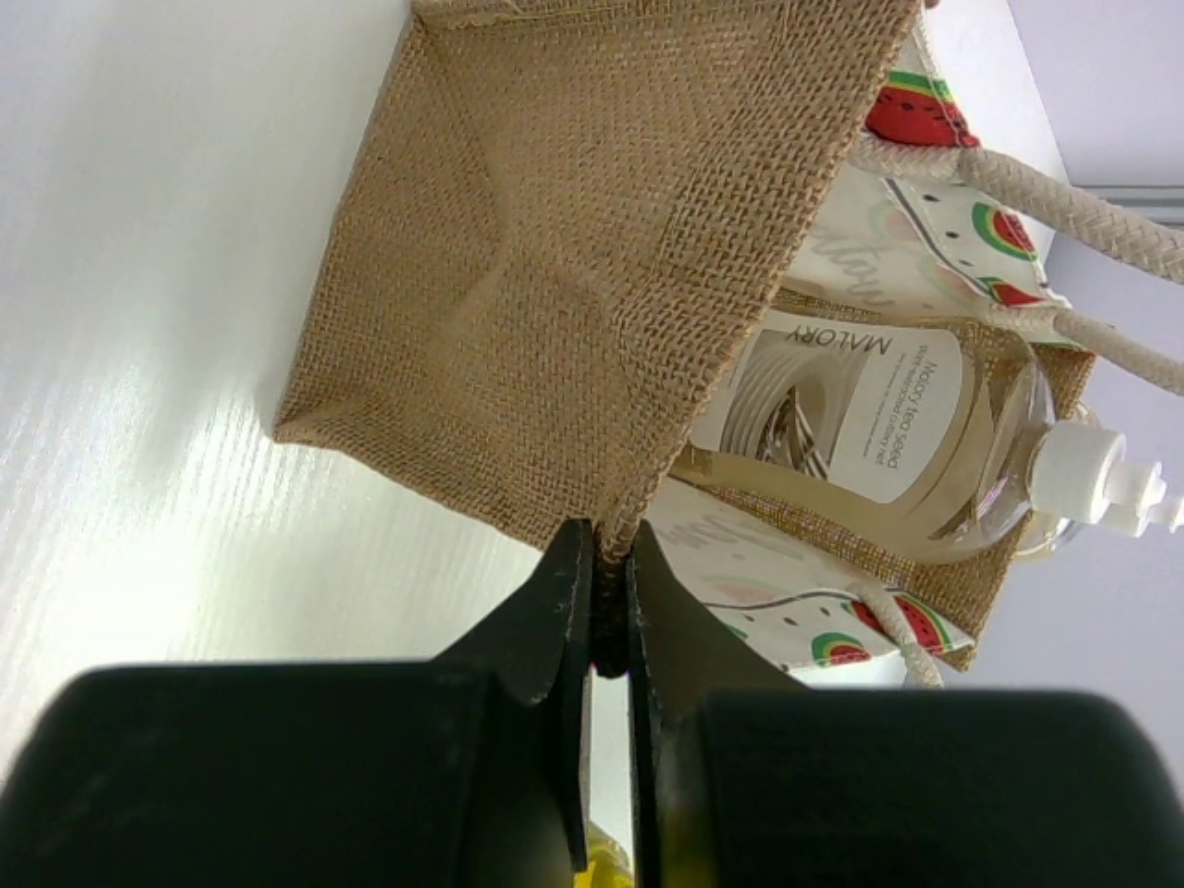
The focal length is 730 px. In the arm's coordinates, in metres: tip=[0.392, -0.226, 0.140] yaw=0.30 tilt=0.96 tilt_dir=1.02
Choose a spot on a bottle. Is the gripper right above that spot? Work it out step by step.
Bottle: at (914, 433)
Where the gripper would land: (331, 429)
Error right in the image ≈ 0.151 m
Error up in the image ≈ -0.009 m
Image right, in the arm's axes = (cos(yaw), sin(yaw)) = (cos(0.30), sin(0.30)) = (0.955, 0.296)
Image up, in the arm's axes = (-sin(yaw), cos(yaw)) = (-0.296, 0.955)
Move = error right × image right + error up × image up = 0.151 × (0.955, 0.296) + (-0.009) × (-0.296, 0.955) = (0.147, 0.036) m
Target = tip + move = (0.392, -0.226) + (0.147, 0.036) = (0.539, -0.190) m
Length of the move = √(0.147² + 0.036²) = 0.151 m
Lined up (within 0.02 m)? 0.151 ≥ 0.02, so no
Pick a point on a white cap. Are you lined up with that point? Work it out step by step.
White cap: at (1083, 476)
Where the gripper would land: (331, 429)
Error right in the image ≈ 0.155 m
Error up in the image ≈ -0.013 m
Image right, in the arm's axes = (cos(yaw), sin(yaw)) = (cos(0.30), sin(0.30)) = (0.955, 0.296)
Image up, in the arm's axes = (-sin(yaw), cos(yaw)) = (-0.296, 0.955)
Move = error right × image right + error up × image up = 0.155 × (0.955, 0.296) + (-0.013) × (-0.296, 0.955) = (0.152, 0.033) m
Target = tip + move = (0.392, -0.226) + (0.152, 0.033) = (0.544, -0.193) m
Length of the move = √(0.152² + 0.033²) = 0.156 m
Lined up (within 0.02 m)? 0.156 ≥ 0.02, so no
